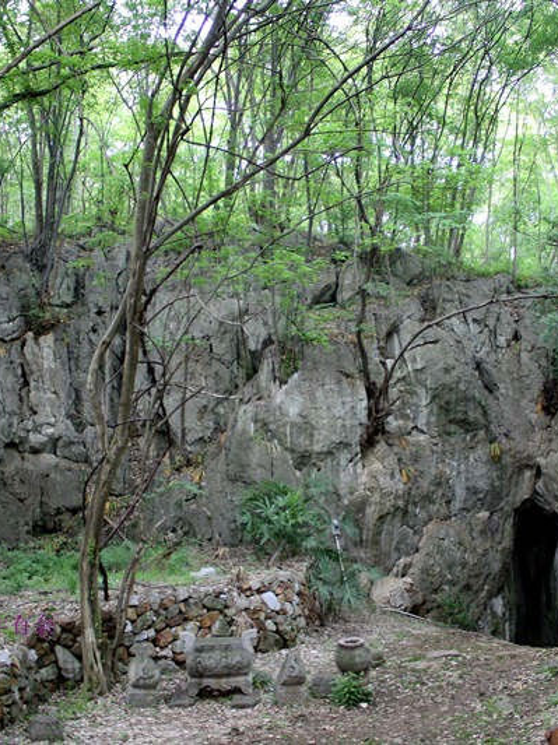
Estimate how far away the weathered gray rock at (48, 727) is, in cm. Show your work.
Edge pixels: (27, 727), (64, 727)
Actual span: about 28.5 cm
Span in pixels = 64 - 27 = 37 px
Focal length: about 710 px
Depth = focal length * actual span / span in pixels = 710 * 28.5 / 37 = 546.9 cm
